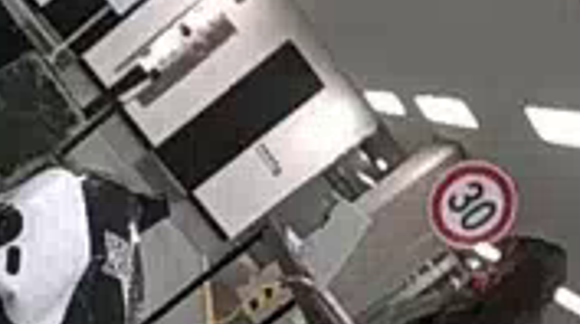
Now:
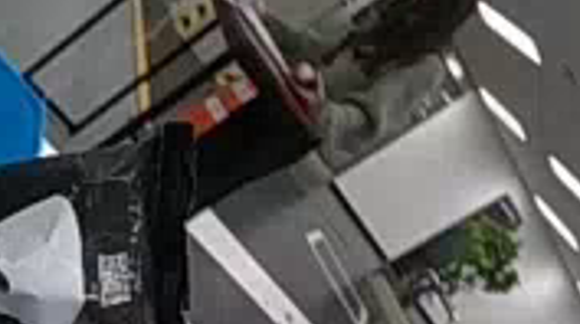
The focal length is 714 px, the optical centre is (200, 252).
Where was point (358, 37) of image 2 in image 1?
[443, 319]
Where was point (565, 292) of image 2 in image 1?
out of view
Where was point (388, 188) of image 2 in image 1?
out of view
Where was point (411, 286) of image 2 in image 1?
out of view
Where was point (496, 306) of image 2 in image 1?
out of view
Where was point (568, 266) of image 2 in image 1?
out of view
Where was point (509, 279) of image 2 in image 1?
out of view
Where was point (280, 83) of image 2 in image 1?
out of view
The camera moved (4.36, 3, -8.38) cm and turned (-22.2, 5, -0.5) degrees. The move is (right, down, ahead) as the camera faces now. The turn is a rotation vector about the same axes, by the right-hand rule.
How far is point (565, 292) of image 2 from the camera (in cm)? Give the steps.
Match in image 1: out of view, so can't triangulate
Depth ≈ 632.8 cm
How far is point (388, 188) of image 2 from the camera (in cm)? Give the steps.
Match in image 1: out of view, so can't triangulate
Depth ≈ 671.8 cm
